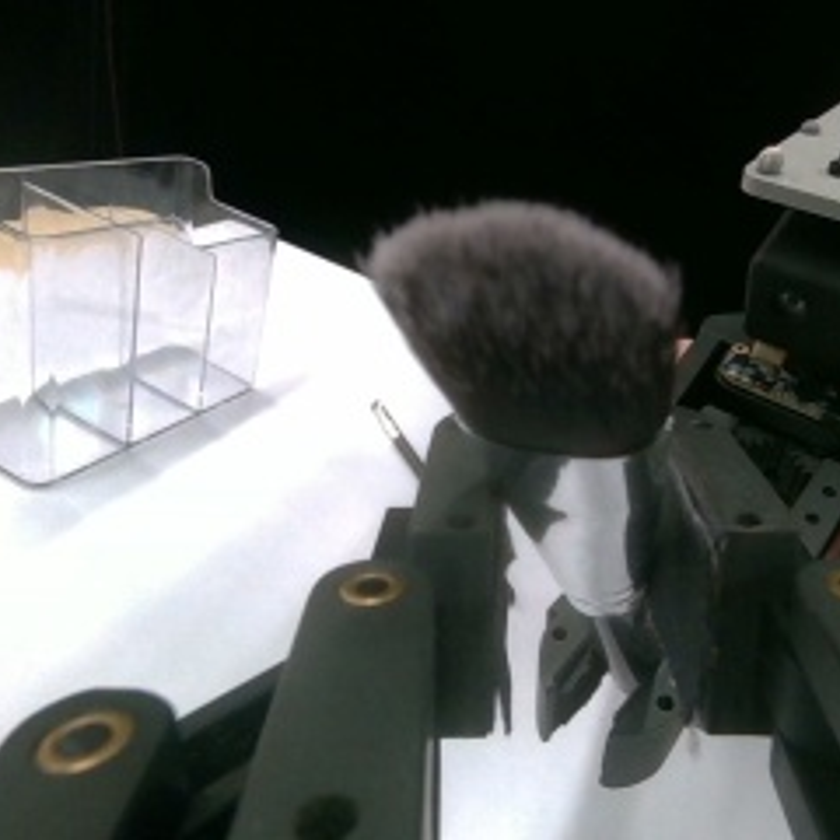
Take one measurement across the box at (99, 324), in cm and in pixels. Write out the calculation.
Actual span: about 11.7 cm
Opposite edges: (89, 165), (108, 452)
Span in the image = sqrt((108 - 89)^2 + (452 - 165)^2) = 288 px
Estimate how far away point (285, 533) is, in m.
0.302
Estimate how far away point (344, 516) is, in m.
0.322
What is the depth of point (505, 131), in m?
0.896
